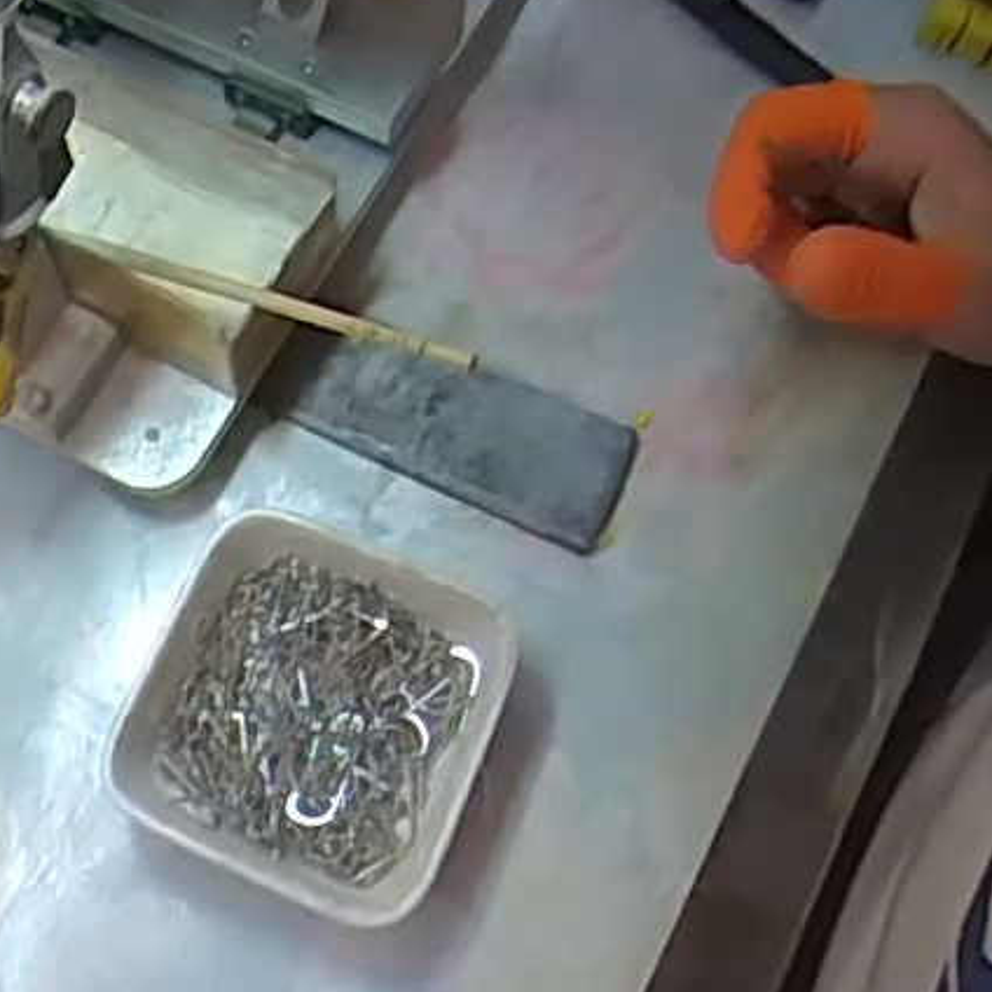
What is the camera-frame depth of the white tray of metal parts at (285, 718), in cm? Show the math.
Opposite edges: (155, 645), (470, 791)
Actual size parallel to the image plane ≈ 8.4 cm
Apparent size = √((470 - 155)² + (791 - 645)²) = 347 px
Focal length ≈ 1340 px
Depth = focal length · actual size / apparent size = 1340 · 8.4 / 347 = 32.4 cm
